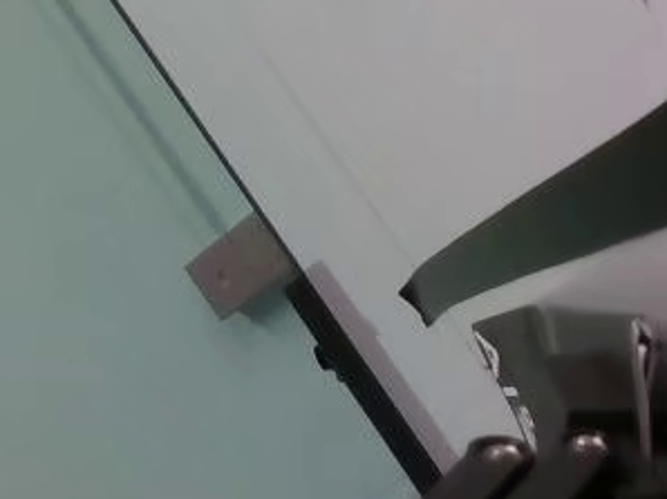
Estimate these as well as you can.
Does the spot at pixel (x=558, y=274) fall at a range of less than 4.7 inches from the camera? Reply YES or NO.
NO.

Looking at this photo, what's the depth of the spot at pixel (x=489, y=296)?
It's 37.0 centimetres away.

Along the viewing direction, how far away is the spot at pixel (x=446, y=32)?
Roughly 25.3 centimetres.

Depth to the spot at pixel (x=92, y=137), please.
Depth: 170.3 centimetres.

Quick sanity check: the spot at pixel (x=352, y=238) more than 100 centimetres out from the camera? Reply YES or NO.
NO.

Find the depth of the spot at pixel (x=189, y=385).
I'd estimate 174.3 centimetres.

